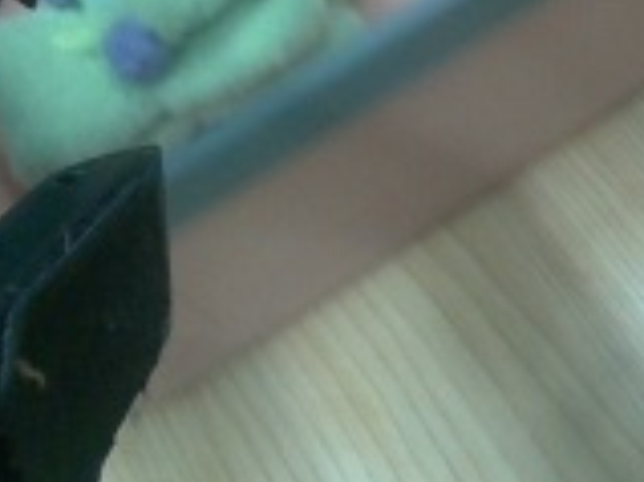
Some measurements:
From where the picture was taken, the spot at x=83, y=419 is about 0.079 meters away.
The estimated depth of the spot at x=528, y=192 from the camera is 0.222 meters.
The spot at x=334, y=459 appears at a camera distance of 0.211 meters.
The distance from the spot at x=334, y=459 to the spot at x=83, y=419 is 0.139 meters.
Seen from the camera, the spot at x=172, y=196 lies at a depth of 0.152 meters.
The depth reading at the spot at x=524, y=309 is 0.211 meters.
